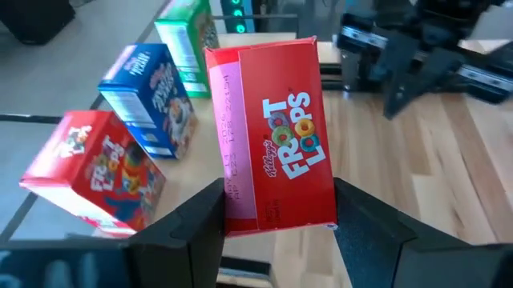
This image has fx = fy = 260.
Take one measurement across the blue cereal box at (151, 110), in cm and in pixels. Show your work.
Actual size ≈ 12.7 cm
Opposite edges: (125, 49), (171, 157)
Size in pixels = √((171 − 125)² + (157 − 49)²) = 117 px
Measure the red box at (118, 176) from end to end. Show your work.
Actual size ≈ 11.9 cm
Opposite edges: (49, 139), (158, 198)
Size in pixels = √((158 − 49)² + (198 − 139)²) = 124 px
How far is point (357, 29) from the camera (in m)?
0.282
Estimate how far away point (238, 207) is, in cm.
9.3
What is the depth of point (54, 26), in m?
2.622
